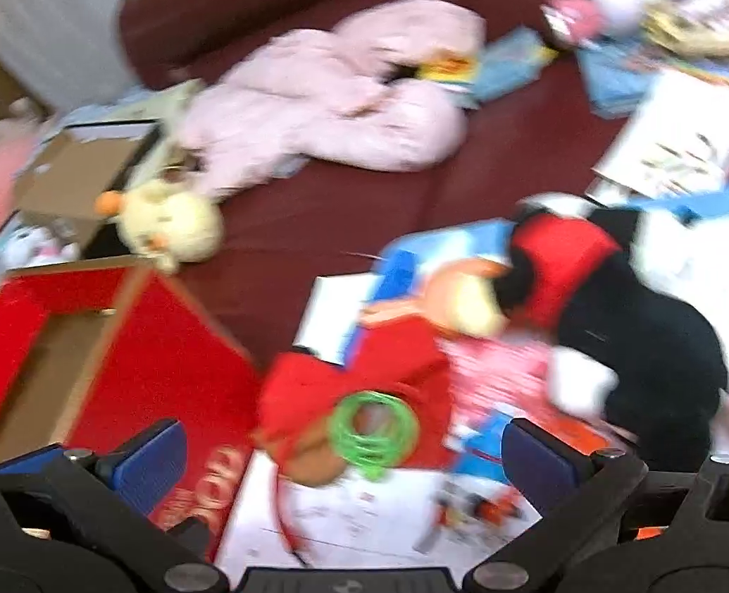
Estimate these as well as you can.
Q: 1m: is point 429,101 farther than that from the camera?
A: no
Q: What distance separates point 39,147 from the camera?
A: 117.3cm
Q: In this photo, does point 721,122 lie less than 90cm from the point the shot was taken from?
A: yes
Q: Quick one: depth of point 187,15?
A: 109.6cm
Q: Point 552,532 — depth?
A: 6.7cm
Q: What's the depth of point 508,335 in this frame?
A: 37.0cm
